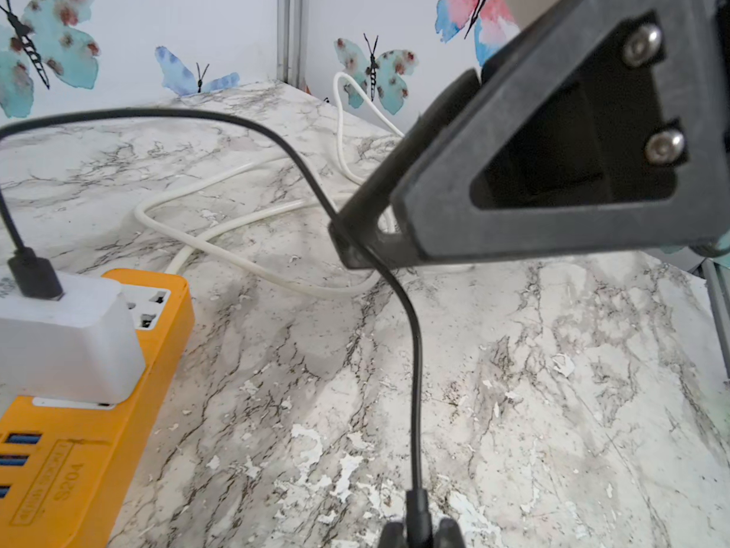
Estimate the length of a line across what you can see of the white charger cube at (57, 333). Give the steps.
Real size ≈ 5.7 cm
Opposite edges: (48, 398), (67, 272)
Size in pixels = √((67 − 48)² + (398 − 272)²) = 127 px
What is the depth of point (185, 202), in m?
0.364
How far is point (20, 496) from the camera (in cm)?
15.7
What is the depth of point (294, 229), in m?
0.378
